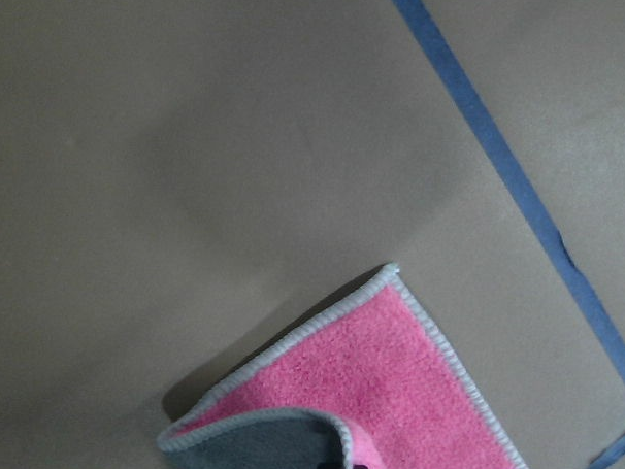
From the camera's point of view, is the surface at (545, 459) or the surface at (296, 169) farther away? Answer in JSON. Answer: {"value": "surface at (545, 459)"}
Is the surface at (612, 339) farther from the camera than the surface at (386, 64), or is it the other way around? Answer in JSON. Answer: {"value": "surface at (612, 339)"}
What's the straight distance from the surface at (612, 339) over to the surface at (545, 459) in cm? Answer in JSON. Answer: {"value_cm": 6.6}
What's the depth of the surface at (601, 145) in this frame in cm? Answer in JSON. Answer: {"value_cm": 21.4}
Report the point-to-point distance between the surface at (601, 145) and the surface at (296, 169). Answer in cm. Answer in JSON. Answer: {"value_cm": 13.8}
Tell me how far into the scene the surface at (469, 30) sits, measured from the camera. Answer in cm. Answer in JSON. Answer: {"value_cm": 19.9}
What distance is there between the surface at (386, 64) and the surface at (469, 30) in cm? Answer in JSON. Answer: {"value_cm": 3.8}
